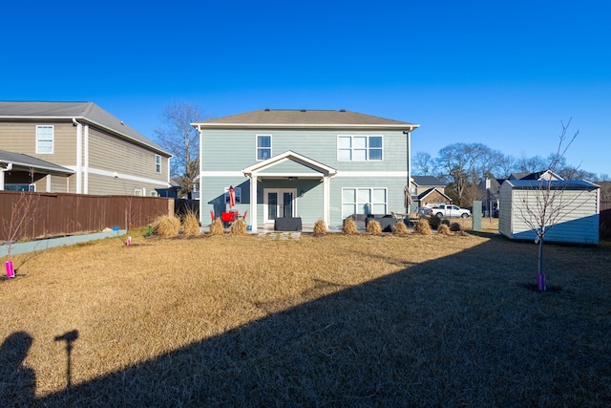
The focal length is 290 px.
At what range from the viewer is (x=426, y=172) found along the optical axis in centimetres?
6006

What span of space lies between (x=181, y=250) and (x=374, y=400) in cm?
781

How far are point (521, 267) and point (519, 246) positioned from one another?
424 centimetres

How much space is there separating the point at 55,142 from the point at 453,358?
1978cm

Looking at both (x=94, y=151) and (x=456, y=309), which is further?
(x=94, y=151)

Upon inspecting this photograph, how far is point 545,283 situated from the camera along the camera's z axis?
535 centimetres

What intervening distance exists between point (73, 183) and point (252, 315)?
16.4m

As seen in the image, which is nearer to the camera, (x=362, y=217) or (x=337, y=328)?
(x=337, y=328)

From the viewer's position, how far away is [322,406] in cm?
224

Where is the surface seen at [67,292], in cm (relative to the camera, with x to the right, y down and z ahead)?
(-391, 146, 482)

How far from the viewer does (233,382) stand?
8.24 ft

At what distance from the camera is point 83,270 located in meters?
6.37

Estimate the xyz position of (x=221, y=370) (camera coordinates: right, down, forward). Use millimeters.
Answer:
(-762, 1515, 2674)

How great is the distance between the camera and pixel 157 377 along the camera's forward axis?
8.45 feet

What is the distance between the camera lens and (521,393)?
2.34 m

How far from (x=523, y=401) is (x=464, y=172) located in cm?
5738

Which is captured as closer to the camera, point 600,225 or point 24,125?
point 600,225

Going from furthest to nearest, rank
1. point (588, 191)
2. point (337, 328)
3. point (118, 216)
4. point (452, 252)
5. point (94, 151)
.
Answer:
point (94, 151)
point (118, 216)
point (588, 191)
point (452, 252)
point (337, 328)

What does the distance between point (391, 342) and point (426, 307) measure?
4.13 feet

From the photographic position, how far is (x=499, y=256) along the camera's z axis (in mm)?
8008

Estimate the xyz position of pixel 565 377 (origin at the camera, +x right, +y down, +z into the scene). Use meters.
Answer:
(2.25, 1.51, 2.54)

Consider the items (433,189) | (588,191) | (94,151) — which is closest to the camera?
(588,191)

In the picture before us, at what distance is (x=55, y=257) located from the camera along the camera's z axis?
7.91 metres
